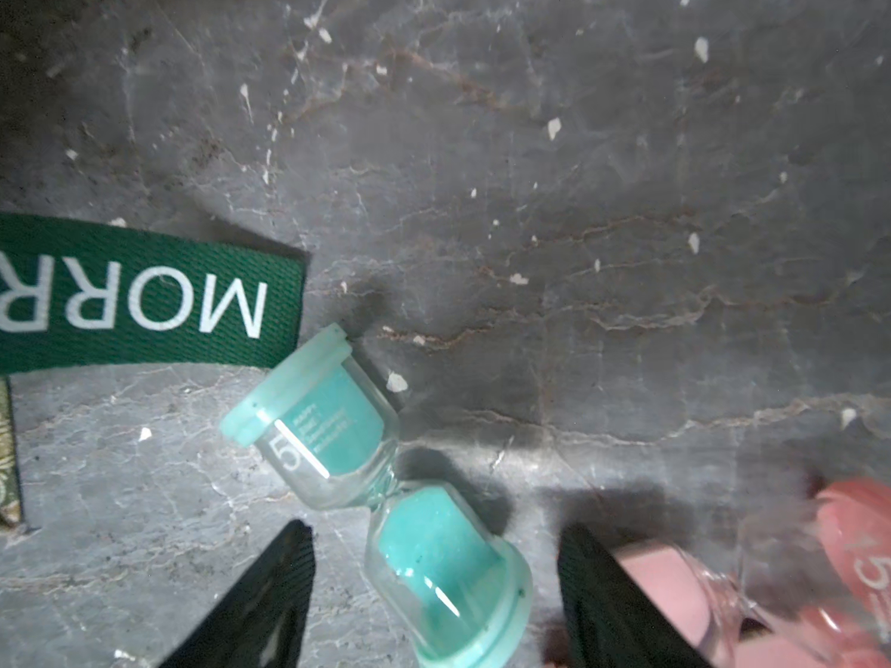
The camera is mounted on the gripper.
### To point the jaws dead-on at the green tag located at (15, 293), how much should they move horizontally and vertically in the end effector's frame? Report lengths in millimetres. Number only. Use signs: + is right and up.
[-102, 49]

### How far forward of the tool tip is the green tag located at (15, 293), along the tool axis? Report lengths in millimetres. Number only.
22

